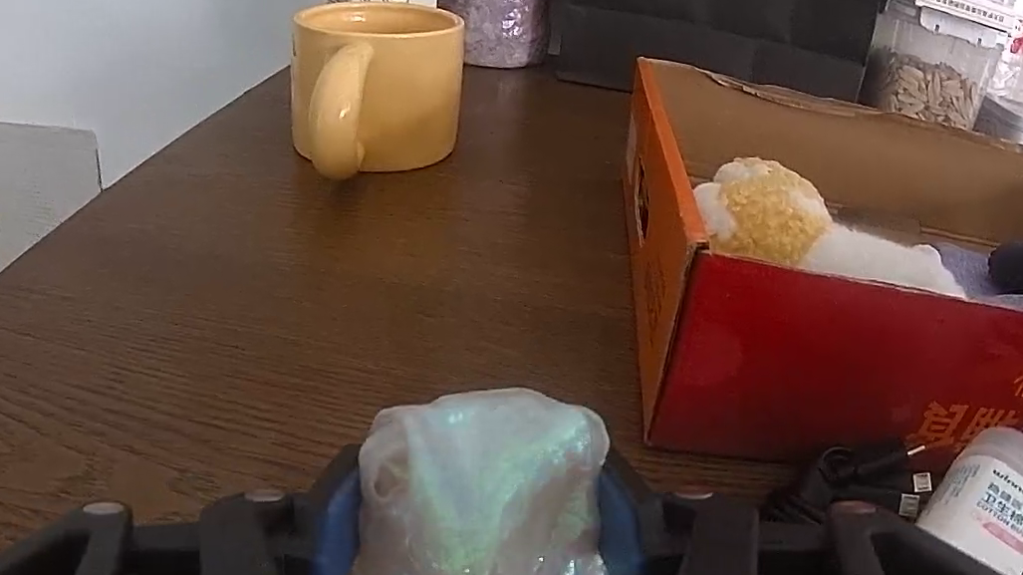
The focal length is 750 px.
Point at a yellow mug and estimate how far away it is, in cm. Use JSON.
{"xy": [378, 71], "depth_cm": 35.9}
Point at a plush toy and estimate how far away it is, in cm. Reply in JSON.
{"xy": [760, 210], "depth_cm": 25.2}
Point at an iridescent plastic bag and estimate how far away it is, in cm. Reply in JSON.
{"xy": [477, 565], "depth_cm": 11.8}
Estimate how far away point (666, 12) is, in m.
0.555
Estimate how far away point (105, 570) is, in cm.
7.5
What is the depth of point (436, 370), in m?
0.255
